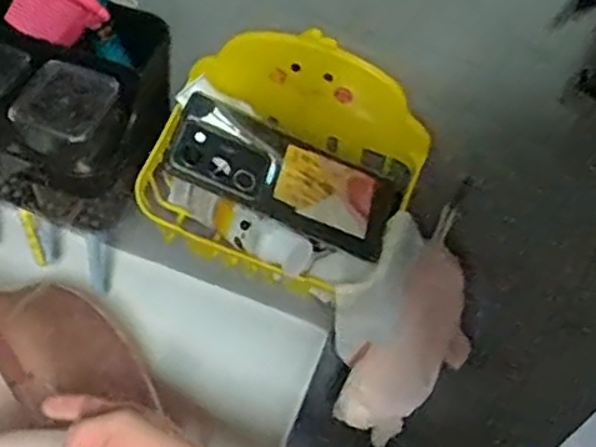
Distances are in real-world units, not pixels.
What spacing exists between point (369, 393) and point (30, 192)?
0.375 meters

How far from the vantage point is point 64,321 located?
0.672 meters

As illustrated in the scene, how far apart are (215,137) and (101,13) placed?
0.388 feet

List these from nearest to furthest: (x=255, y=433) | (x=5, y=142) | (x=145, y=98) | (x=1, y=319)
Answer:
(x=5, y=142), (x=145, y=98), (x=1, y=319), (x=255, y=433)

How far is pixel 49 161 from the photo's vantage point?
0.514 metres

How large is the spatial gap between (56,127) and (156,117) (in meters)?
0.109

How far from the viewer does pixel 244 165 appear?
0.522 metres

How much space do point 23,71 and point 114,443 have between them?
26.5cm

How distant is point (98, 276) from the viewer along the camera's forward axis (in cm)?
74.6

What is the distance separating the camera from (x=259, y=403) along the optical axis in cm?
74.8

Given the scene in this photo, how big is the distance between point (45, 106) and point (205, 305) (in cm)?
33.2

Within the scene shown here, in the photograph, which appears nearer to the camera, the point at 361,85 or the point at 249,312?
the point at 361,85

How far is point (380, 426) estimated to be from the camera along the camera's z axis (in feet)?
2.437

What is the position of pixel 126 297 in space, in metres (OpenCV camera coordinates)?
(-0.176, 0.077, 0.753)

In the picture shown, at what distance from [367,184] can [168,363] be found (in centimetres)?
31.5

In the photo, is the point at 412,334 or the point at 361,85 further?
the point at 412,334

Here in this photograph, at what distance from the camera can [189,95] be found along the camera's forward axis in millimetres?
545

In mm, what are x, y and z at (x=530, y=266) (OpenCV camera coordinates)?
(189, 35, 637)

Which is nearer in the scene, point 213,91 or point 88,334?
point 213,91

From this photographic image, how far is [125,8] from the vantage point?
548mm

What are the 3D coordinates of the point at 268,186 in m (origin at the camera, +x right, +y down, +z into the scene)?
(-0.021, -0.026, 0.518)

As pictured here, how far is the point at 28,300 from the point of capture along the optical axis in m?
0.662

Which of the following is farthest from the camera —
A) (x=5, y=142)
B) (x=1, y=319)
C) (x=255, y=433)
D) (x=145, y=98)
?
(x=255, y=433)
